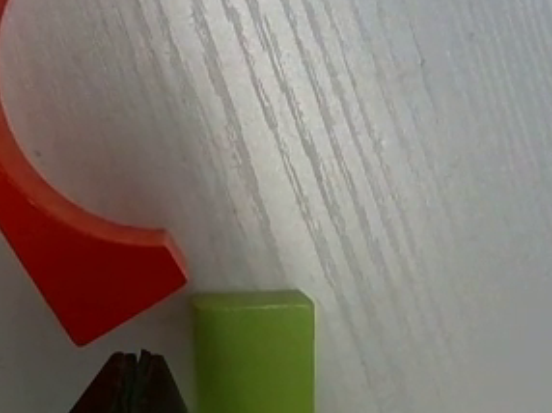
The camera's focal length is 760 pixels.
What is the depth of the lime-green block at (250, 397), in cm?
15.7
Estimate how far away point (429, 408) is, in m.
0.17
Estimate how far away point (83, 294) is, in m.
0.14
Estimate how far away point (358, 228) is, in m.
0.16
